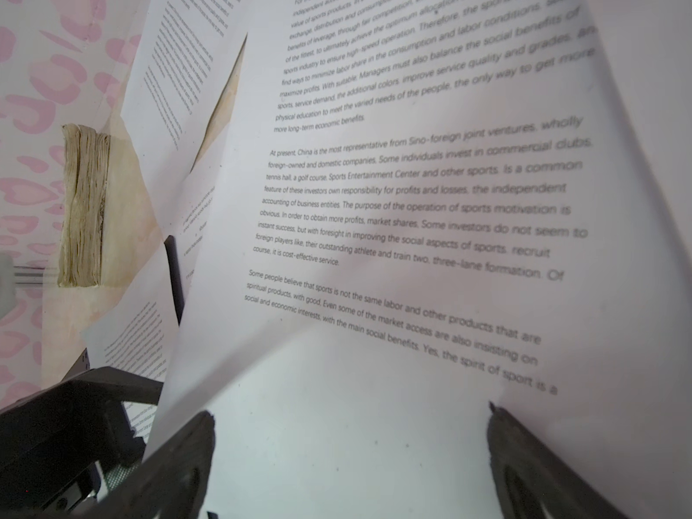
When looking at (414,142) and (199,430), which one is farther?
(414,142)

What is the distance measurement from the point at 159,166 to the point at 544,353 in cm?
33.4

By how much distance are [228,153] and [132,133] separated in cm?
22.8

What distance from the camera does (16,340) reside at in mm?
657

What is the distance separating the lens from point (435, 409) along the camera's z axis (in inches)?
4.21

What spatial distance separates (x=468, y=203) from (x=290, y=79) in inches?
5.11

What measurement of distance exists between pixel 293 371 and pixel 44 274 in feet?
2.73

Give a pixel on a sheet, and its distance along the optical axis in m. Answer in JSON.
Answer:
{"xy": [386, 202], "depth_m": 0.126}

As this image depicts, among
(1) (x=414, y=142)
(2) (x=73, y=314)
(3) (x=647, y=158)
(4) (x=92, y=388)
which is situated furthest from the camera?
(2) (x=73, y=314)

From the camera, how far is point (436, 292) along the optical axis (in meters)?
0.11

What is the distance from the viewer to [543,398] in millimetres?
88

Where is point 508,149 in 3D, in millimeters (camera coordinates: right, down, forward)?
(55, -35, 98)

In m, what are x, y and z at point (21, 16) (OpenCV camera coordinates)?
(-0.364, -0.255, 0.335)

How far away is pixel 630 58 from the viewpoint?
8.1 cm

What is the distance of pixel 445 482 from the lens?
0.10m

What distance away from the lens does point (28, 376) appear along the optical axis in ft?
2.12

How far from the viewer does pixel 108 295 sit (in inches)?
14.30

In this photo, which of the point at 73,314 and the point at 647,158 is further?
the point at 73,314
